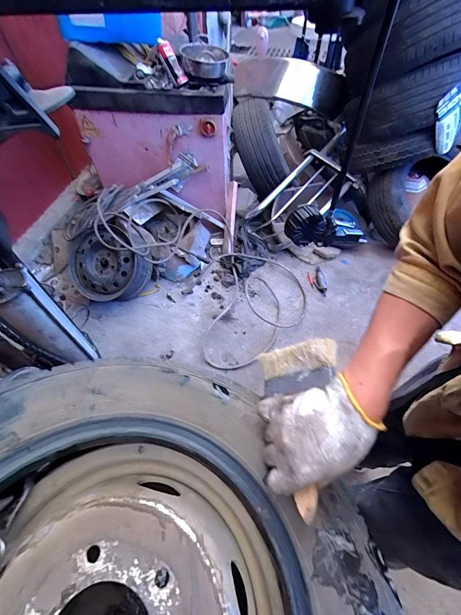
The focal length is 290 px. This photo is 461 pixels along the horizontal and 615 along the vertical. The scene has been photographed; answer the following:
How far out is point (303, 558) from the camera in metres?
0.318

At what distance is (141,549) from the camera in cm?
32.4

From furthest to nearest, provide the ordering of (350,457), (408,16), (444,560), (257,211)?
(257,211) → (408,16) → (444,560) → (350,457)

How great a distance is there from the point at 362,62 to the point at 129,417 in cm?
188.4

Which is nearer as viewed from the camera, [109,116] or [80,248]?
[109,116]

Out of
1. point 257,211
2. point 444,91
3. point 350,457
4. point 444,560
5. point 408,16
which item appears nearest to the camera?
point 350,457

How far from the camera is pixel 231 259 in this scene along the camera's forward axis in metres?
1.733

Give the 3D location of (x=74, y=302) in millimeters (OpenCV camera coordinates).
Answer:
(-895, -30, 1682)

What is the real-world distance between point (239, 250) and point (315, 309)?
1.935ft

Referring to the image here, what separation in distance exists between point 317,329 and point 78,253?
4.353ft

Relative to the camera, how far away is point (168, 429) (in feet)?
1.249

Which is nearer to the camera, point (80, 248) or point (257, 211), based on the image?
point (80, 248)

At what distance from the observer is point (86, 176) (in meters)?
1.927

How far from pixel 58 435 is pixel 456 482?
20.32 inches

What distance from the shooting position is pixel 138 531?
1.092 ft

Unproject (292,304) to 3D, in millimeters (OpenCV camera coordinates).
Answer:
(345, -17, 1631)

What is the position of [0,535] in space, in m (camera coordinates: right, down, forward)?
(-0.247, 0.244, 0.319)

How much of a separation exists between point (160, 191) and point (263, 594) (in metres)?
1.609

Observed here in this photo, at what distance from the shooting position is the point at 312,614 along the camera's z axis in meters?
0.293

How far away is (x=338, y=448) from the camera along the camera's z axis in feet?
0.980

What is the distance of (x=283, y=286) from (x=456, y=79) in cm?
115.5

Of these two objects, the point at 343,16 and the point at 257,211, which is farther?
the point at 257,211

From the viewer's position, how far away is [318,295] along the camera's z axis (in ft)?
5.472
